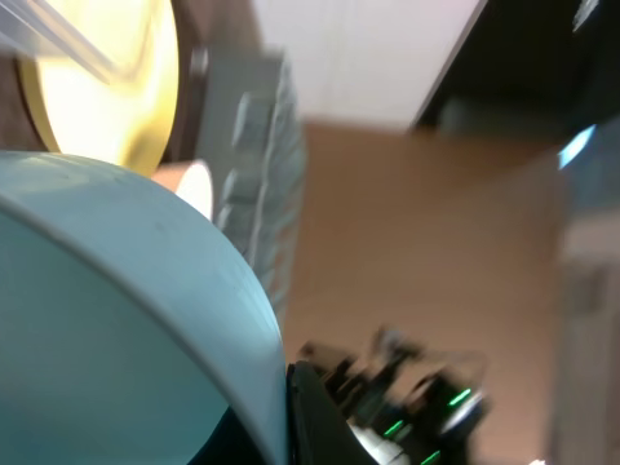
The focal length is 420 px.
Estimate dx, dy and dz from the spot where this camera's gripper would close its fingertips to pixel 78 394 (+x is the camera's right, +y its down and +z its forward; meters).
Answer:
(-0.064, 0.017, 0.030)

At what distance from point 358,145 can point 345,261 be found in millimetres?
317

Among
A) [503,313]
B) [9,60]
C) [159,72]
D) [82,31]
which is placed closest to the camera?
[9,60]

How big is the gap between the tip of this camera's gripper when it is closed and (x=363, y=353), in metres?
1.045

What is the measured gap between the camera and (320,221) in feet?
3.715

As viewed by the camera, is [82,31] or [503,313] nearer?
[82,31]

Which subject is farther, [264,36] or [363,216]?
[363,216]

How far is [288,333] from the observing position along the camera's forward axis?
3.617ft

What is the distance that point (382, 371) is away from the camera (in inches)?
20.96

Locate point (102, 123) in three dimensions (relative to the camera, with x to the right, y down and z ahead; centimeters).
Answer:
(-15.8, -8.3, 30.8)

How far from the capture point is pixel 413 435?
0.541m

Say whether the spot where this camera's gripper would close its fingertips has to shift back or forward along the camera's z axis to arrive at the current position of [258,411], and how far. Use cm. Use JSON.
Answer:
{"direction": "back", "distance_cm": 3.2}

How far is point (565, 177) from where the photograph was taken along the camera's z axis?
112.3cm

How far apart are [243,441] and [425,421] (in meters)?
0.549

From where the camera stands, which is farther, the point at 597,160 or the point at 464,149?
the point at 597,160

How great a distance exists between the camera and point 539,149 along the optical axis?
1134 mm

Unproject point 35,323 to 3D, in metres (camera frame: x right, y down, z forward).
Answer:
(-0.082, 0.027, 0.119)

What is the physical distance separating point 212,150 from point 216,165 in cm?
1.9

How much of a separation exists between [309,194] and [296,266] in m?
0.198

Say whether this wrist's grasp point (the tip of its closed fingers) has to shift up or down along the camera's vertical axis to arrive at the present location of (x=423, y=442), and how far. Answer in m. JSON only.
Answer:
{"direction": "down", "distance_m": 0.231}

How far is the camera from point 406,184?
1134 mm

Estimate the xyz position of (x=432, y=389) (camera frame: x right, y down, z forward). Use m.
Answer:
(0.155, 0.201, 0.547)

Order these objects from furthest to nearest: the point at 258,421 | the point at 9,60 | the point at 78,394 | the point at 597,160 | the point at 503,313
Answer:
the point at 597,160 → the point at 503,313 → the point at 9,60 → the point at 78,394 → the point at 258,421

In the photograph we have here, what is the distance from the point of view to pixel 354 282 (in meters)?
1.111

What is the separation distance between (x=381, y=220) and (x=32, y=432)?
41.25 inches

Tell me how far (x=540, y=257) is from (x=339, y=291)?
0.514 m

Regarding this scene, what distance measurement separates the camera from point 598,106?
1.396 metres
